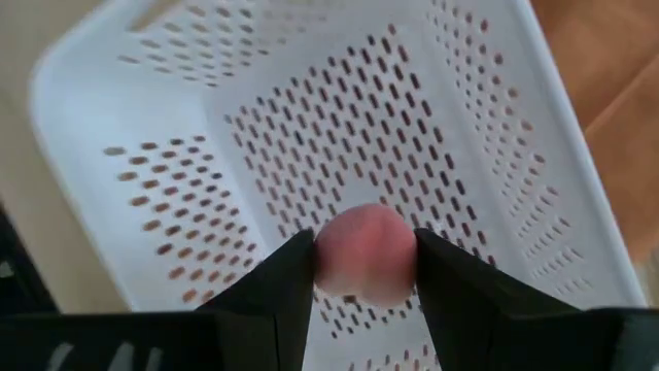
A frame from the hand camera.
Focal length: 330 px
Q1. Estimate, in the real 3D scene, the distance from the surface at (x=201, y=104) to the surface at (x=425, y=293). Tell me briefly.
A1. Close to 151 millimeters.

Q2. Determine the additional camera distance of the surface at (x=183, y=255) over the surface at (x=137, y=27). Tell me briefly.
A2. About 38 millimeters.

Q3. How far away does the surface at (x=425, y=293) sit from the point where this was shot? Tell me briefly.
A3. Depth: 91 millimeters.

